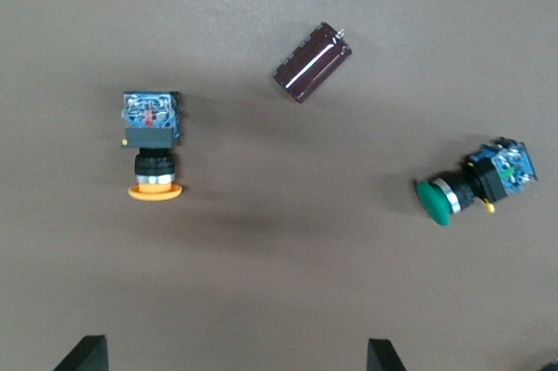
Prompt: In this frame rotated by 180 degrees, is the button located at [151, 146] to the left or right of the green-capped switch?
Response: right

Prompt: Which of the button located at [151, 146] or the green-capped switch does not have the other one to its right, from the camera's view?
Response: the green-capped switch

